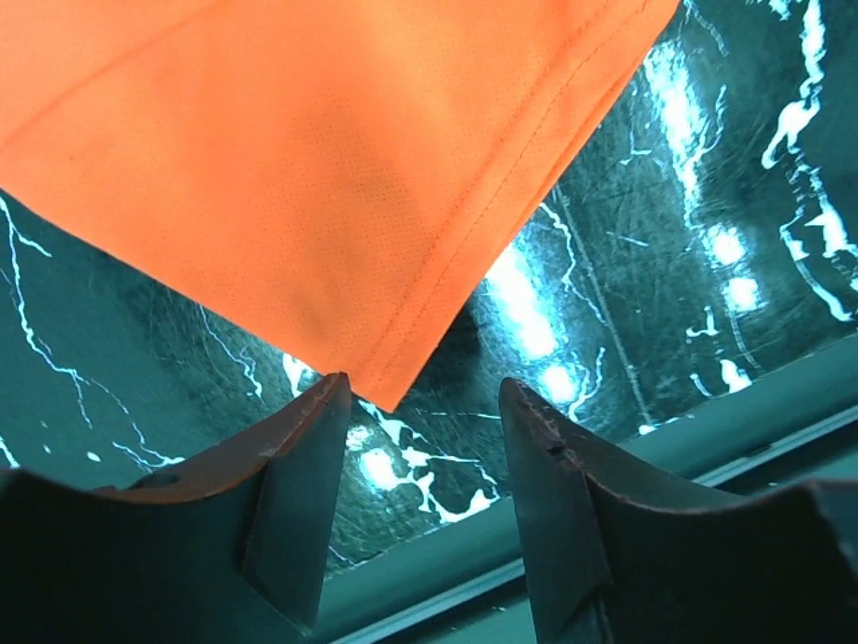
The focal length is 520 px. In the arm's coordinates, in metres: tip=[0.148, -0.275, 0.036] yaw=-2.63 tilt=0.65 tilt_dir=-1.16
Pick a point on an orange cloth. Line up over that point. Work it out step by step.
Orange cloth: at (319, 167)
Where the gripper would land: (420, 371)
Offset right in the image ~ -0.030 m
Offset up in the image ~ 0.063 m
Image right, in the arm's axes = (cos(yaw), sin(yaw)) = (cos(-2.63), sin(-2.63)) = (-0.872, -0.490)
Image up, in the arm's axes = (-sin(yaw), cos(yaw)) = (0.490, -0.872)
Move = offset right * image right + offset up * image up = -0.030 * (-0.872, -0.490) + 0.063 * (0.490, -0.872) = (0.057, -0.040) m
New position = tip + move = (0.148, -0.275) + (0.057, -0.040) = (0.205, -0.315) m
Distance to move = sqrt(0.057**2 + (-0.040)**2) = 0.070 m
Lined up before moving (within 0.02 m)? 0.070 >= 0.02, so no
